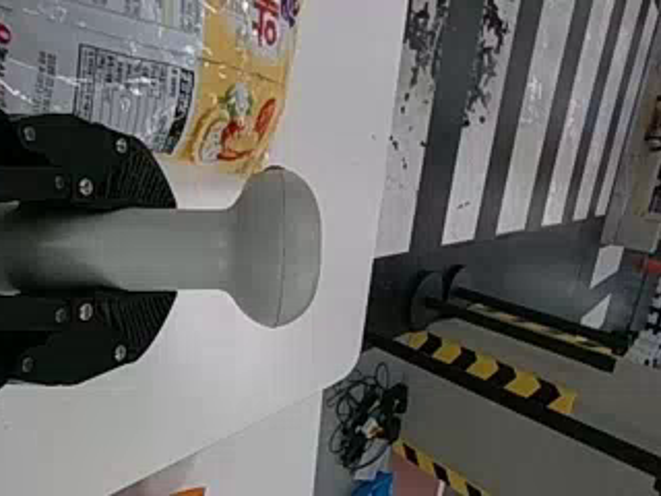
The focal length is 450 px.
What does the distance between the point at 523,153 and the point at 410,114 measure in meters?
1.41

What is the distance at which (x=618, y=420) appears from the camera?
183.1 centimetres

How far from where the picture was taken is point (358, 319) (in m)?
0.60

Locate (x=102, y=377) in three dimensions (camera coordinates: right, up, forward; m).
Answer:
(-0.180, -0.102, 0.347)

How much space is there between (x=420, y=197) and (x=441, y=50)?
64.5cm

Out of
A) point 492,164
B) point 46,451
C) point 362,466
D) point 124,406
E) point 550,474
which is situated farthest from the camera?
point 492,164

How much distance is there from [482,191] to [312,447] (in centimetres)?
224.1

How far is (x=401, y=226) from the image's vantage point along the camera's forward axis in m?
2.07

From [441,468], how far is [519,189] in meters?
1.85

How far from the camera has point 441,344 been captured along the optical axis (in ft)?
7.57

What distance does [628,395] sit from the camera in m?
2.03

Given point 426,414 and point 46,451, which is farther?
point 426,414

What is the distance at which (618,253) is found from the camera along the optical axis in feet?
22.19

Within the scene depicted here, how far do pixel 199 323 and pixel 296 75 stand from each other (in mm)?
249

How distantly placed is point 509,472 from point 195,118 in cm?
230.6

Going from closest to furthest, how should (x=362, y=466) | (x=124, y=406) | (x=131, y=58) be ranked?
(x=131, y=58), (x=124, y=406), (x=362, y=466)

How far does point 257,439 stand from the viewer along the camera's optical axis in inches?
21.96

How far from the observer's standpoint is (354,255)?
559 mm

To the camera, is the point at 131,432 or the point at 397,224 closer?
the point at 131,432

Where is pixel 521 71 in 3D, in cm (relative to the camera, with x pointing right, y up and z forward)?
(110.9, 102.9, 262.6)

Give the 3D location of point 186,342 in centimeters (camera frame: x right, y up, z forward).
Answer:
(-13.0, -8.5, 40.0)

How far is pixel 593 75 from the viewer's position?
144.87 inches

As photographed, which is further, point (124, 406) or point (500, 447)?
point (500, 447)
